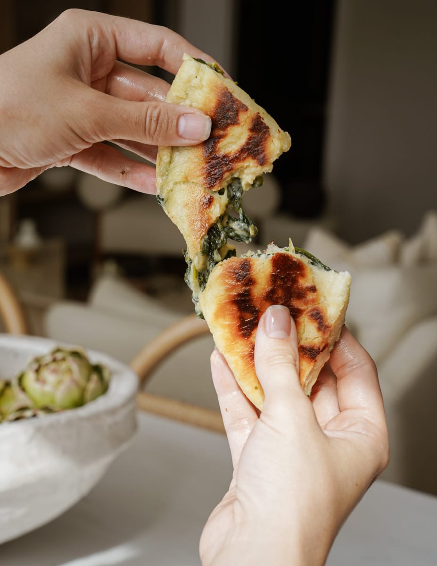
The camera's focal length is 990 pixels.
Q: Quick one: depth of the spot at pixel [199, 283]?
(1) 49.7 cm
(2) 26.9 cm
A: (1) 49.7 cm
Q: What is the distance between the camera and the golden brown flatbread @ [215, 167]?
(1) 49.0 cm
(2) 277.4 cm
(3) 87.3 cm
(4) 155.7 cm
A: (1) 49.0 cm
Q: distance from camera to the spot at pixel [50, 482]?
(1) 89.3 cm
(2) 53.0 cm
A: (2) 53.0 cm
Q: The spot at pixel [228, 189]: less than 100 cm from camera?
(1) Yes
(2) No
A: (1) Yes
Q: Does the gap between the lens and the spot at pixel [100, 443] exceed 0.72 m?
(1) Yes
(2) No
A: (2) No
